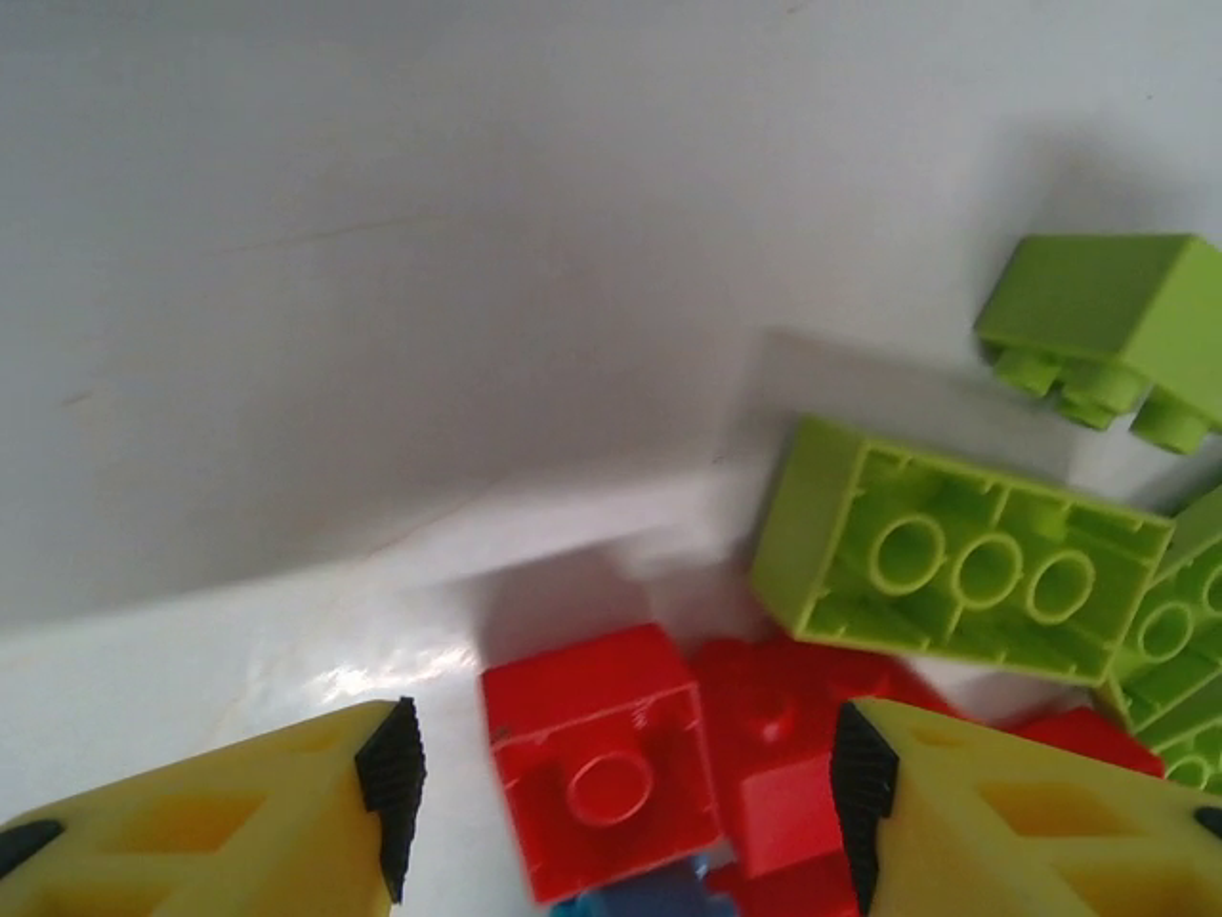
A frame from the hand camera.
### What vertical direction in the picture is the red neighbour from the long lime green brick at (961, 574), up or down?
Down

### Can you confirm whether the small red brick at (602, 774) is narrower than 1 cm? Write 1 for yes and 0 for no.
0

### hey, in this photo is the long lime green brick at (961, 574) on the left or right side of the small red brick at (602, 774)?
Right

### Vertically in the frame, which direction is the long lime green brick at (961, 574) from the small red brick at (602, 774): down or up?
Up

